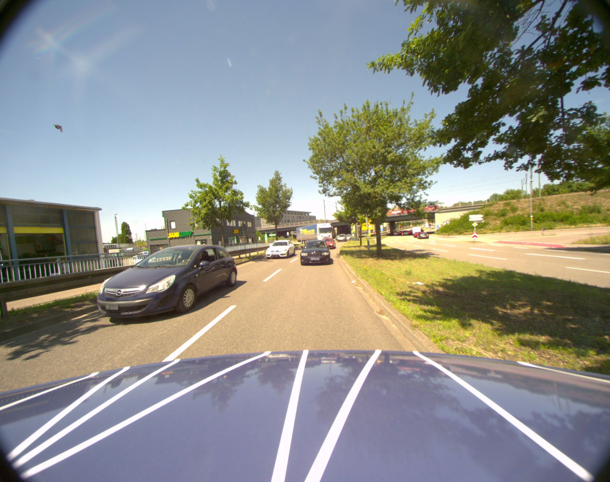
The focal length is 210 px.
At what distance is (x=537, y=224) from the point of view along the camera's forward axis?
37.8 metres

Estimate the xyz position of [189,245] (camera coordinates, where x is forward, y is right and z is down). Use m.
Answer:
(31.62, -17.26, 0.25)

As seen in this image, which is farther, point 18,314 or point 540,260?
point 540,260

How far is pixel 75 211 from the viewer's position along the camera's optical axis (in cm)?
1833

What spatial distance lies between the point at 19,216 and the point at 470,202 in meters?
72.9

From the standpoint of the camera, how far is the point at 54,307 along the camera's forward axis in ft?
18.5

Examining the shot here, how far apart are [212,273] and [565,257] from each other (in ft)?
58.2

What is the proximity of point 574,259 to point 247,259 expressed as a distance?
18739 millimetres

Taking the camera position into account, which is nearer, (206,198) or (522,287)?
(522,287)

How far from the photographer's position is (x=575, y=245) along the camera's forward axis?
18060mm

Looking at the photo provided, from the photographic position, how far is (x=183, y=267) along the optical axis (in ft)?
18.0

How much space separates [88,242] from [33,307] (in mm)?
17691

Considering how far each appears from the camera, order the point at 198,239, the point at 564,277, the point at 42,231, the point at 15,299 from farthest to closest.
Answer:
1. the point at 198,239
2. the point at 42,231
3. the point at 564,277
4. the point at 15,299

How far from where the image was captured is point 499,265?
32.4 feet

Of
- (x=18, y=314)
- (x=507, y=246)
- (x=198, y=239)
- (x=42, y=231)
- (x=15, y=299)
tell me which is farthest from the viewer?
(x=198, y=239)

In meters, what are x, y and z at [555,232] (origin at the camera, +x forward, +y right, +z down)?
(31.45, 36.53, -1.59)

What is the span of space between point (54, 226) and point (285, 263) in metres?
19.1

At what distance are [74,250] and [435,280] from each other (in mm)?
26600

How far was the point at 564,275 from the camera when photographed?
724cm

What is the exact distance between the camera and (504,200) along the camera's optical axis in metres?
49.2

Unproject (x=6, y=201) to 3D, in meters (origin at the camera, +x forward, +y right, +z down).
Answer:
(13.86, -19.41, -2.73)

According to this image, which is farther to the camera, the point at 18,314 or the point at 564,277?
the point at 564,277

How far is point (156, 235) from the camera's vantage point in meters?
32.1
